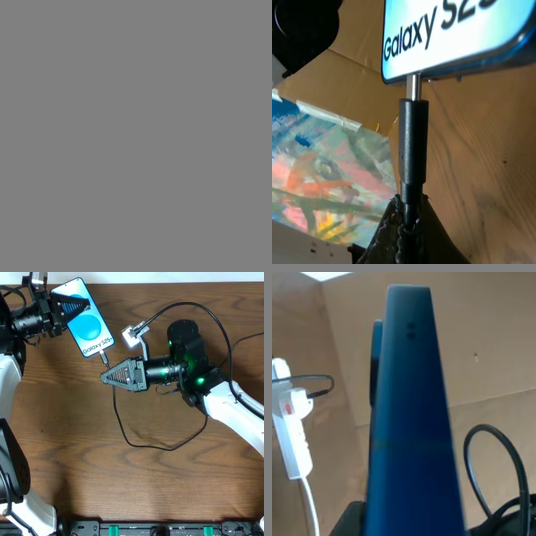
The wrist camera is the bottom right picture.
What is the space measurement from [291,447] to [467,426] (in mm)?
483

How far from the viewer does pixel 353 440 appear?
1.025 meters

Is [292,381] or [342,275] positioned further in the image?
[342,275]

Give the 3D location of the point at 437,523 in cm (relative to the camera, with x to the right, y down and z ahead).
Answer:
(0.5, 2.0, 6.6)

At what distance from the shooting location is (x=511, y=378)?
37.49 inches

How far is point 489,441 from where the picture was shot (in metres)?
0.981

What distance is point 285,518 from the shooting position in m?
0.622

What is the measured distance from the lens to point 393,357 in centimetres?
9.8

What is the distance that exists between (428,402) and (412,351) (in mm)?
19

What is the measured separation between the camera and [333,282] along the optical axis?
101.8cm

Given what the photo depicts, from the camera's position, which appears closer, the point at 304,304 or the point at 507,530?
the point at 507,530

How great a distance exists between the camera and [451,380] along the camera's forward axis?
980mm

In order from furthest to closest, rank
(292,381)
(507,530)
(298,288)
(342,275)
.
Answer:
(342,275) → (298,288) → (292,381) → (507,530)

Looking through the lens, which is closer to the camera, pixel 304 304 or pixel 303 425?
pixel 303 425

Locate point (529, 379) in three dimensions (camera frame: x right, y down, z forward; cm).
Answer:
(30.2, -6.0, 94.5)

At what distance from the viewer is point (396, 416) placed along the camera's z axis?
0.273 feet

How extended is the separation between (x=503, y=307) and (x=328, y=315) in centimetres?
45.1

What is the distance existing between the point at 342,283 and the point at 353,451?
442mm

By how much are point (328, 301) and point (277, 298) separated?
286mm

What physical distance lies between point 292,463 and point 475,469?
504 mm

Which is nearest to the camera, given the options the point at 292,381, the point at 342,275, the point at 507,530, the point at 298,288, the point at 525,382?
the point at 507,530

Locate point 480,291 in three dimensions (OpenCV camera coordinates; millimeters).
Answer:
(184, -273, 938)

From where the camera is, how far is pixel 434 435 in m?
0.080
